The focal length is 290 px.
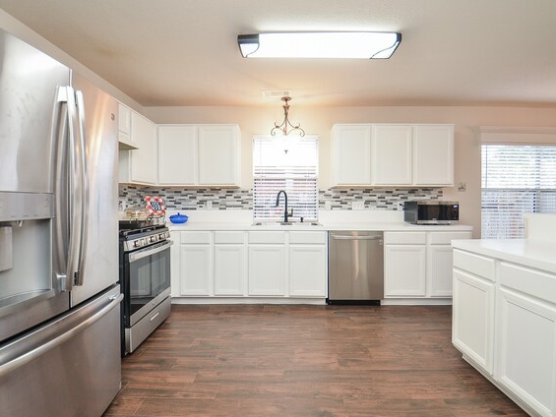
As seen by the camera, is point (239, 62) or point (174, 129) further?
point (174, 129)

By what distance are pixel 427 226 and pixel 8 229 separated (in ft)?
11.8

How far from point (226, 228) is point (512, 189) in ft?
12.6

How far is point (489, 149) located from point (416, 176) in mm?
1253

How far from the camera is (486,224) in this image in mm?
3953

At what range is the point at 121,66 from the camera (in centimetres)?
281

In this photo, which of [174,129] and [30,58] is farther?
[174,129]

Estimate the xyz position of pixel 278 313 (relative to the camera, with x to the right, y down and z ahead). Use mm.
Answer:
(13, 1127, 3152)

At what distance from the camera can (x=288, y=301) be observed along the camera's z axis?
3424 millimetres

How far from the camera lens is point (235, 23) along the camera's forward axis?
2106mm

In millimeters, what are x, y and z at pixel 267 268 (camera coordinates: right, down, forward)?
(-123, 699, 3384)

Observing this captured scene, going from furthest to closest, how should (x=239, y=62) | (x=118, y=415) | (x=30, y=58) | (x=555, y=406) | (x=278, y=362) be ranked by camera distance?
(x=239, y=62), (x=278, y=362), (x=118, y=415), (x=555, y=406), (x=30, y=58)

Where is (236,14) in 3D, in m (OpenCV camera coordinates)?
(-0.28, -1.33, 2.01)

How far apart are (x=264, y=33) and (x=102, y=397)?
8.30ft

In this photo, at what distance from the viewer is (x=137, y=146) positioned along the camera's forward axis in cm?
320

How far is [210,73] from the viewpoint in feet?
9.58

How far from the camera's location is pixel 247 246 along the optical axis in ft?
11.1

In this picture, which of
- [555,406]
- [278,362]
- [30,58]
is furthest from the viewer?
[278,362]

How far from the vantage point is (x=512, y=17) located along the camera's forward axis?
2041 mm

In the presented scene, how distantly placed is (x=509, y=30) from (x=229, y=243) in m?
3.13

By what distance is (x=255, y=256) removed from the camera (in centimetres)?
339

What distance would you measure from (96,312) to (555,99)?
5.20m
